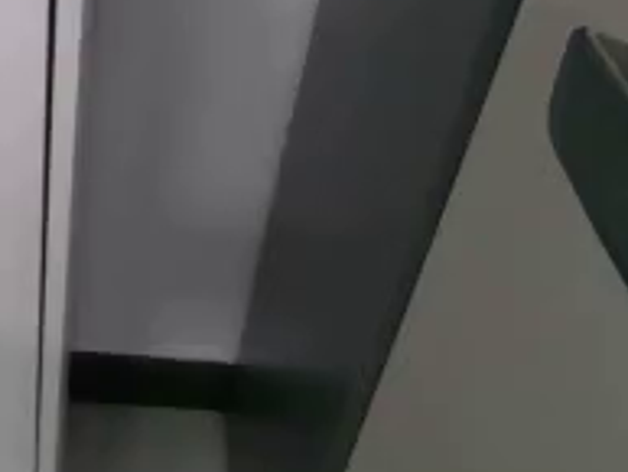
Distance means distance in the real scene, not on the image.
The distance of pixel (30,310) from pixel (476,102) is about twelve inches.
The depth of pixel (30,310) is twenty-six inches.
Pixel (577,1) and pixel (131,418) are twenty-nine inches apart.
